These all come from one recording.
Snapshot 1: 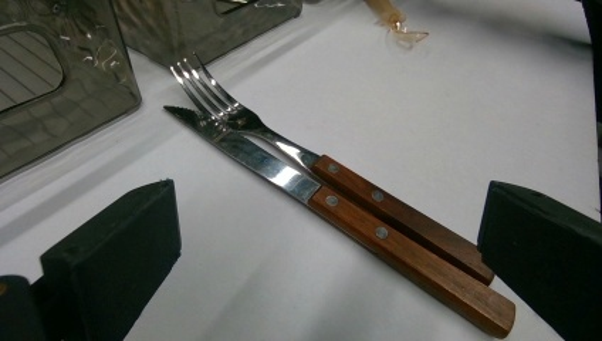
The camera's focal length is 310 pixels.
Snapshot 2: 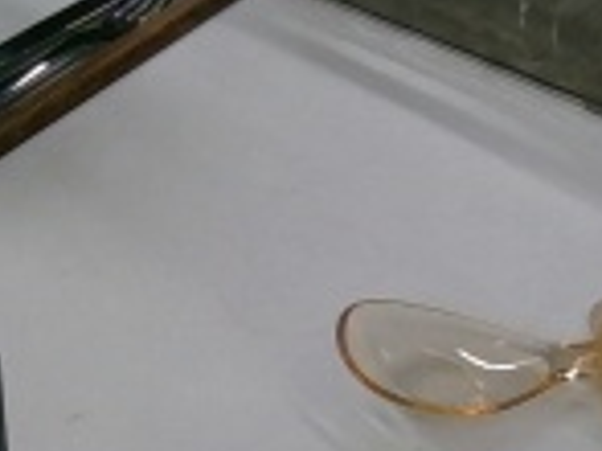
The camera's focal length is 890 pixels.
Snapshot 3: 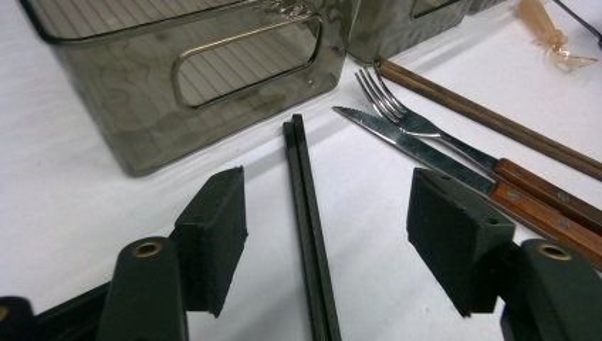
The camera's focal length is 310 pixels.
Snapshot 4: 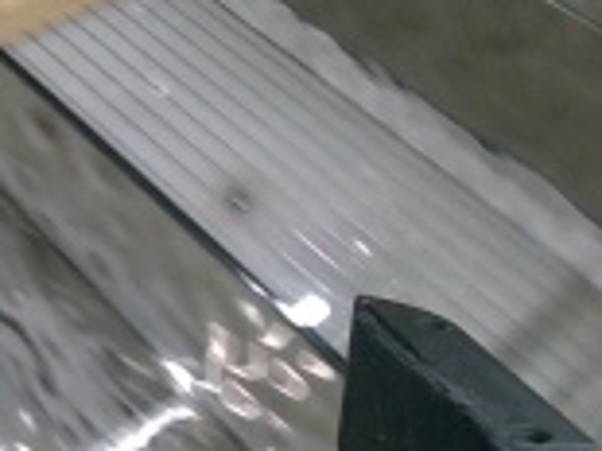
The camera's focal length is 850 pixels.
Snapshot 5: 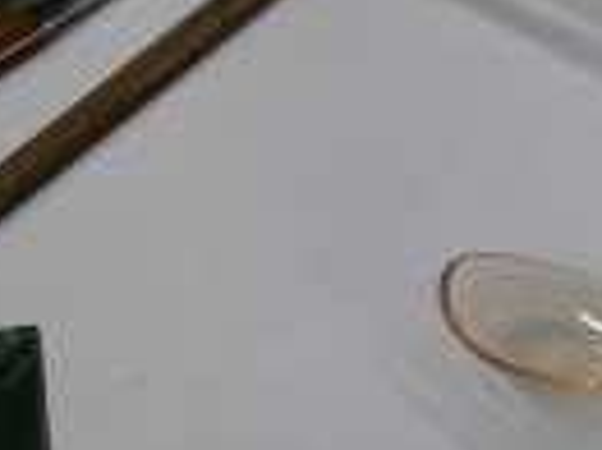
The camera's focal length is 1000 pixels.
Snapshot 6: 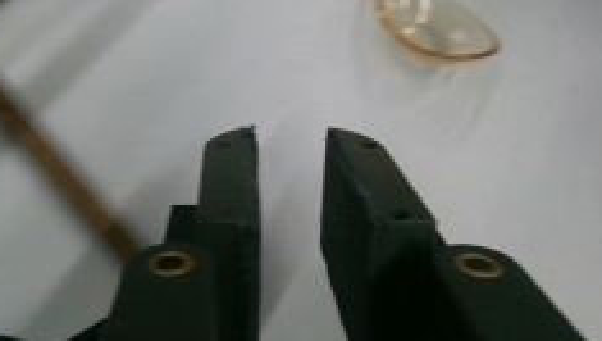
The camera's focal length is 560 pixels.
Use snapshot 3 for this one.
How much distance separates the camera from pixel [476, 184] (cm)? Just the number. 18
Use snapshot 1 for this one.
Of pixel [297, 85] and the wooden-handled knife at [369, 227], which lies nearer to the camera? wooden-handled knife at [369, 227]
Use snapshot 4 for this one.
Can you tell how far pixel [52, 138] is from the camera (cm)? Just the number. 20
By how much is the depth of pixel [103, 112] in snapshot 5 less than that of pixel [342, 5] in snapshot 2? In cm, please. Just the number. 6
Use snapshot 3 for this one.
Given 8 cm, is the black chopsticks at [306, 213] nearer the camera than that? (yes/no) no
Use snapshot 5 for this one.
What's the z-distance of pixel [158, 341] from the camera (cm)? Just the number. 19
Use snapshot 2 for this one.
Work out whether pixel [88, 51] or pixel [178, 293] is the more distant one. pixel [88, 51]
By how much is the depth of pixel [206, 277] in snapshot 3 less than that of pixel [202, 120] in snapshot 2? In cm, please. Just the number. 20
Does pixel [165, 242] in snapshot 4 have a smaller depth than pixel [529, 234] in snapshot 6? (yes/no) no
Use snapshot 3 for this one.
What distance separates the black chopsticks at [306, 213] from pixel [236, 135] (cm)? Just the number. 7
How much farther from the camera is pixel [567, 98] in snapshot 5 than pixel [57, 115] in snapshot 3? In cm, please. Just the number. 5
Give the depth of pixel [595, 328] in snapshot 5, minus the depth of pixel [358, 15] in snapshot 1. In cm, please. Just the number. -14
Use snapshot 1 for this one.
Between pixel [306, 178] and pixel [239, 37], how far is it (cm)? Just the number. 14
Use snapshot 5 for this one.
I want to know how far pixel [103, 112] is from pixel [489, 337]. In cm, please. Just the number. 12
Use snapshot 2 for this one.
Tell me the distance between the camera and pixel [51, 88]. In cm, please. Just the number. 29
